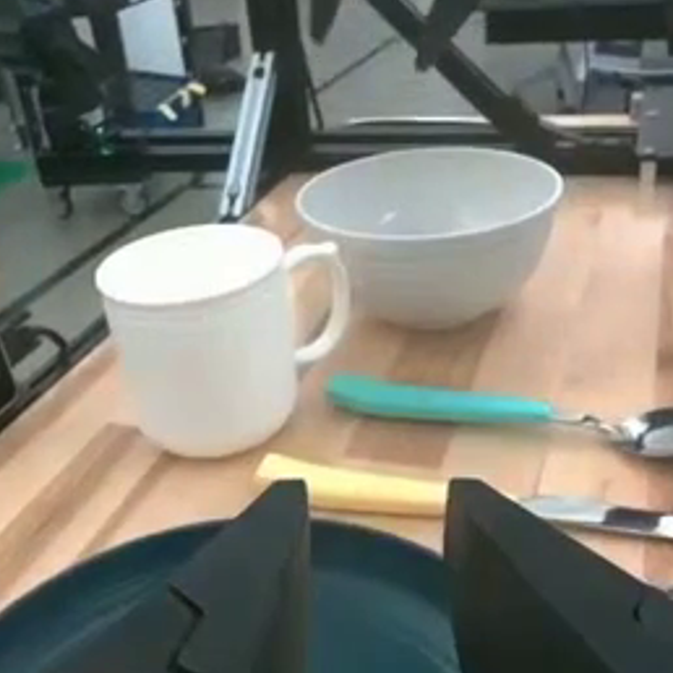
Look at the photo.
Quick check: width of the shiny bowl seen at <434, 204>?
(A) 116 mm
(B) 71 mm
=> (A)
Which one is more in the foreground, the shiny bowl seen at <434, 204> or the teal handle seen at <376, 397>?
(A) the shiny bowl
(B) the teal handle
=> (B)
